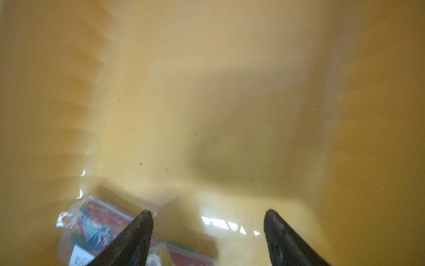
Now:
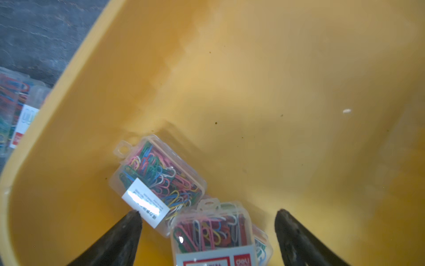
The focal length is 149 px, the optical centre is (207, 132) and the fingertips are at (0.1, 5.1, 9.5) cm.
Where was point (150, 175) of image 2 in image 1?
[89, 238]
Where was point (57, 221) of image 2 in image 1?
out of view
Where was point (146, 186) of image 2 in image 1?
[84, 250]
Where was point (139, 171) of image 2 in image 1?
[81, 236]
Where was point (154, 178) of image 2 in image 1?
[93, 239]
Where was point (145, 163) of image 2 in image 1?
[84, 226]
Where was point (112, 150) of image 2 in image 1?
[55, 223]
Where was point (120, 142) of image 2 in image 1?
[60, 214]
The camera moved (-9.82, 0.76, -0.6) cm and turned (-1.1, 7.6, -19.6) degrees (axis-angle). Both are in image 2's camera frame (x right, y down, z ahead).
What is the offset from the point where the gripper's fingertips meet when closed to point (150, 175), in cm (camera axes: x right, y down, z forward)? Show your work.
Match in image 1: (89, 238)
Lens distortion: small
Without the rotation = (89, 238) rotated by (1.1, -7.6, 19.6) degrees = (21, 194)
Shift in x = 21 - 150 = -129 px
Pixels from centre = 21 - 207 = -186 px
Depth = (focal length * move right - pixels from centre * move ahead) / shift = (149 * (-9.82) - (-186) * (-0.6)) / (-129) = (-1463.18 - 111.6) / (-129) = -1574.78 / (-129) = 12.2 cm
Right of the camera: about -4.7 cm
Down from the camera: about 3.3 cm
From the fingertips = (right, down, depth) - fingertips = (-4.7, 3.3, 12.2) - (0.1, 5.1, 9.5) = (-4.8, -1.8, 2.7) cm
Between the fingers? no
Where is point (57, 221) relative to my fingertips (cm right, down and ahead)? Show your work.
Match in image 1: out of view, so can't triangulate
Estimated depth: about 9.4 cm
Right of the camera: about -9.5 cm
Down from the camera: about 5.3 cm
From the fingertips = (right, down, depth) - fingertips = (-9.5, 5.3, 9.4) - (0.1, 5.1, 9.5) = (-9.6, 0.2, -0.1) cm
Between the fingers? no
